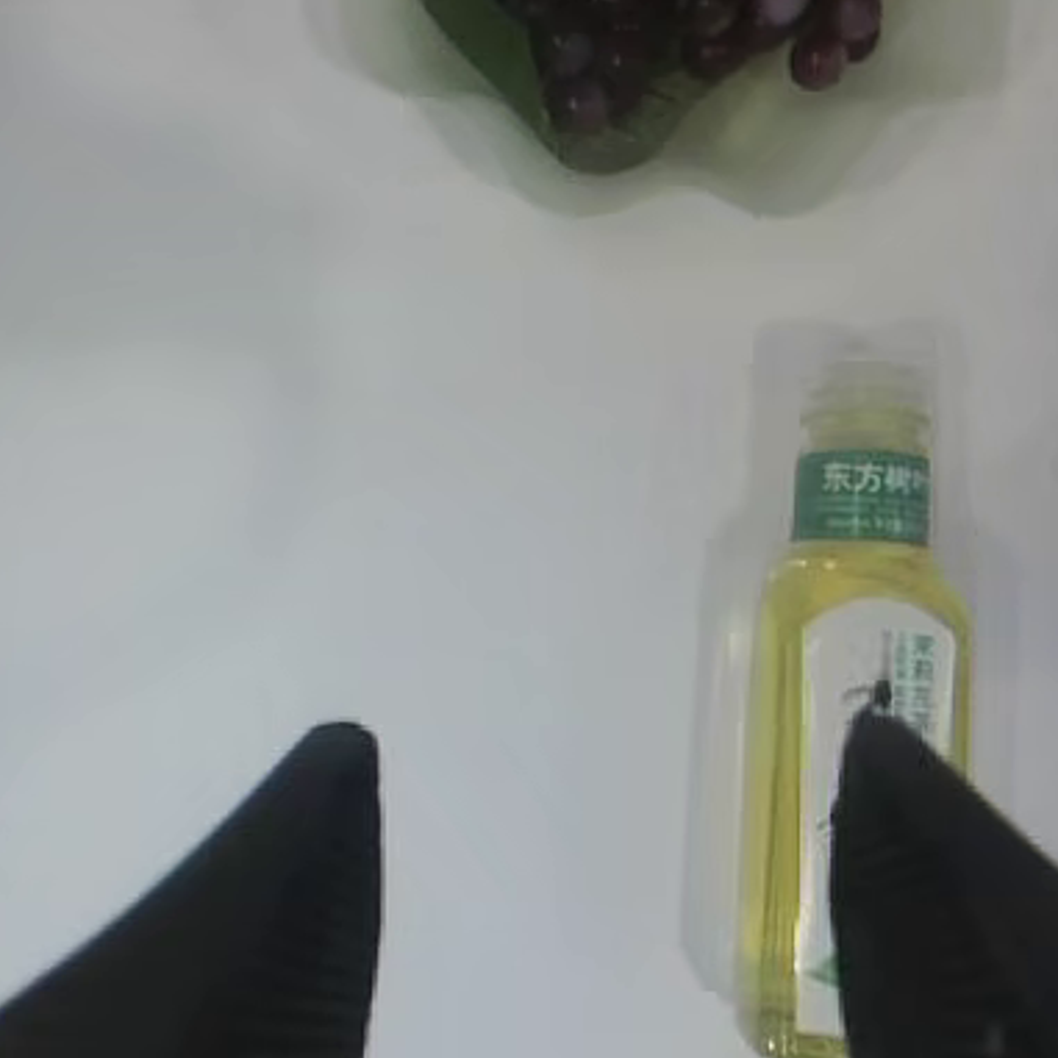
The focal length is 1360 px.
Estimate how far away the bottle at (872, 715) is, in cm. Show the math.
Real span ≈ 6.1 cm
Opposite edges: (751, 708), (968, 721)
Span in pixels = sqrt((968 - 751)^2 + (721 - 708)^2) = 217 px
Distance from the camera = focal length * real span / span in pixels = 1360 * 6.1 / 217 = 38.2 cm
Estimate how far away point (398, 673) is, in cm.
43.3
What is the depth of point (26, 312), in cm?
44.3
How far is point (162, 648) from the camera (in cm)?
42.9
